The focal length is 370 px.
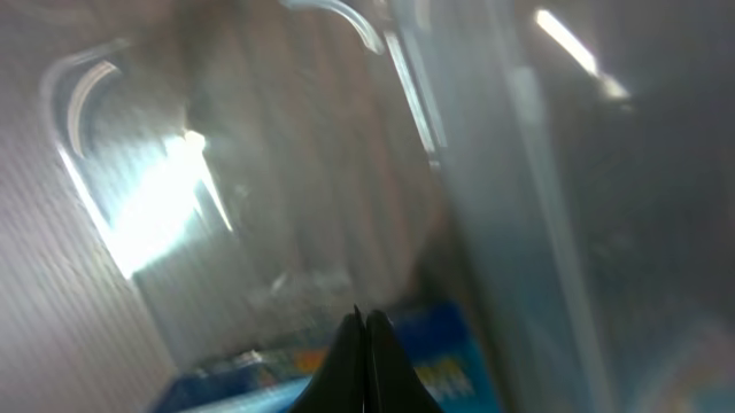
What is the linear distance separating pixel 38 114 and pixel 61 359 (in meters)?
0.09

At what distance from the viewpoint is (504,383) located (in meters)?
0.14

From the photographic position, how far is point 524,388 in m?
0.14

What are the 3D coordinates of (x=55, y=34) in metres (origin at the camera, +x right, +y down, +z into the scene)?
(-0.092, -0.051, 0.110)

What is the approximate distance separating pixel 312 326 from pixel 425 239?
50 mm

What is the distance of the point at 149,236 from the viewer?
0.12m

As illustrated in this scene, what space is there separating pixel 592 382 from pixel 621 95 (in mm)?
103

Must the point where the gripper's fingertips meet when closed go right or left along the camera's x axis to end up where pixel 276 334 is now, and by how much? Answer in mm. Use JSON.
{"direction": "left", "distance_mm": 31}

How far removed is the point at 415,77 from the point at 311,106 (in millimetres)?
33

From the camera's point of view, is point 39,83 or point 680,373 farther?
point 680,373

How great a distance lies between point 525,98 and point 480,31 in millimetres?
25

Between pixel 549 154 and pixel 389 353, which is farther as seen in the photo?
pixel 549 154

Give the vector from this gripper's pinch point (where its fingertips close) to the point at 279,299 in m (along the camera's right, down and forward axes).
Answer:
(-0.029, -0.002, 0.033)

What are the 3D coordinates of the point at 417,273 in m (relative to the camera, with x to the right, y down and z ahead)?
(0.018, 0.023, 0.128)

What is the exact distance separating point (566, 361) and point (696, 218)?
0.07m

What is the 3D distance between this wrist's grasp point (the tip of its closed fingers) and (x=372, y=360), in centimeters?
2.8

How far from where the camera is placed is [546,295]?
130 millimetres

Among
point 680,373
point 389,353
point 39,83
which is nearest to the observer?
point 389,353

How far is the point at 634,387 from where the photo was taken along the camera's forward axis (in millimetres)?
139

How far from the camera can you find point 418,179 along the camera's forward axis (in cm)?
12.1

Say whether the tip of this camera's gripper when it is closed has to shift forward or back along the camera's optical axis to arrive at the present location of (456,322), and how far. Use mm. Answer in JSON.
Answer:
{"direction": "forward", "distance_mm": 31}

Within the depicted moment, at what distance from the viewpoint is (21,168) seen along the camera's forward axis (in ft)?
0.39

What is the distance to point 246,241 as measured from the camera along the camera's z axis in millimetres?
124

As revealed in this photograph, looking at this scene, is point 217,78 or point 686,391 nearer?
point 217,78

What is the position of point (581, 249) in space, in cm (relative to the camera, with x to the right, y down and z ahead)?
(7.5, 1.5, 12.7)

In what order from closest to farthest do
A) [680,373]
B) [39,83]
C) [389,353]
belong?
[389,353] → [39,83] → [680,373]

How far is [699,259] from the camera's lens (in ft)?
0.42
